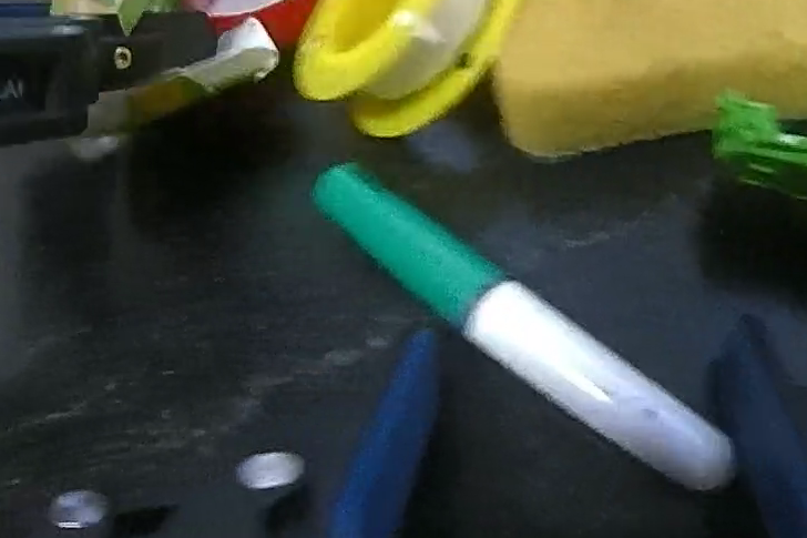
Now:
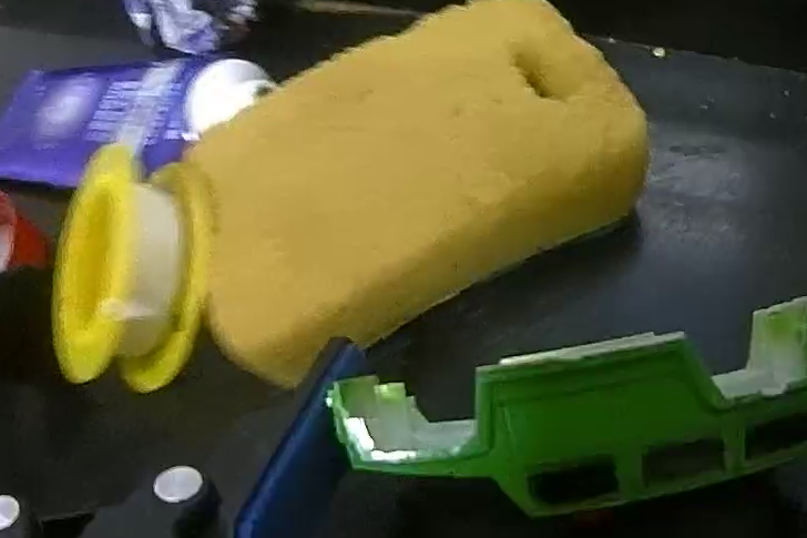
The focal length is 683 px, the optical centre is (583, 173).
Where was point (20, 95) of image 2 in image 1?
out of view
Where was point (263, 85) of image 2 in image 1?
out of view
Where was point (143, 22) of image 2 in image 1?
out of view
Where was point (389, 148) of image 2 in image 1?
out of view
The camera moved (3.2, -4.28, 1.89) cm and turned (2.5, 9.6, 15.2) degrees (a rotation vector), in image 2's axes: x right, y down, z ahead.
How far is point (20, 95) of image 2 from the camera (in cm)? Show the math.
Same point in image 1: out of view, so can't triangulate
Estimated depth ≈ 20.1 cm
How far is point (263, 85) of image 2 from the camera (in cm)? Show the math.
Same point in image 1: out of view, so can't triangulate
Estimated depth ≈ 16.4 cm
